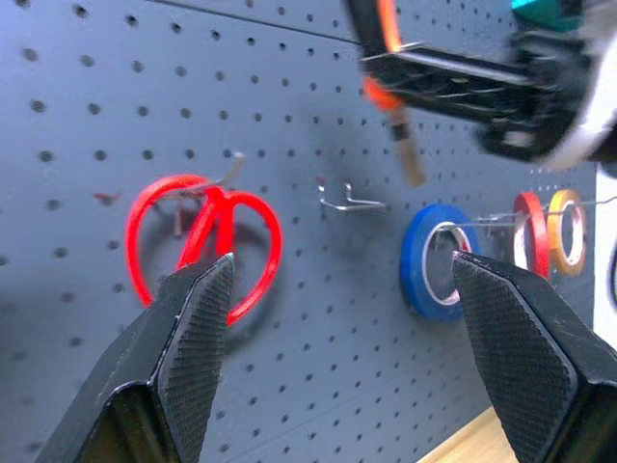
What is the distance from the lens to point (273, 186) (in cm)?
26.8

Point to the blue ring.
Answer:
(433,263)

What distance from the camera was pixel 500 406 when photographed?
81 millimetres

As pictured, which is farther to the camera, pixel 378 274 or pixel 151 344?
pixel 378 274

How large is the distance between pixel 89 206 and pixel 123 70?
78 mm

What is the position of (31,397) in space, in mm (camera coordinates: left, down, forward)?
(143, 85, 194)

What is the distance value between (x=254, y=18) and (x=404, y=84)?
13.4cm

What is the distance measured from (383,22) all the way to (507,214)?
0.35 metres

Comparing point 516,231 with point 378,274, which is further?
point 516,231

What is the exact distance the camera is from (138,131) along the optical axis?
0.22m

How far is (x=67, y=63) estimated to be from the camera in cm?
19.5

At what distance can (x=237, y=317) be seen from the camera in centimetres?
23.9

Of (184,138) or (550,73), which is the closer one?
(550,73)

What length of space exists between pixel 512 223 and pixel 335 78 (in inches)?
10.95

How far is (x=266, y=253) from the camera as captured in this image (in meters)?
0.27

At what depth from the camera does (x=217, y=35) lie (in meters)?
0.24

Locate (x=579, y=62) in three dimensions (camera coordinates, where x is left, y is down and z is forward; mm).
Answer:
(-115, -73, 160)

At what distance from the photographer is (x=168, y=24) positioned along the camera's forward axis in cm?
22.2
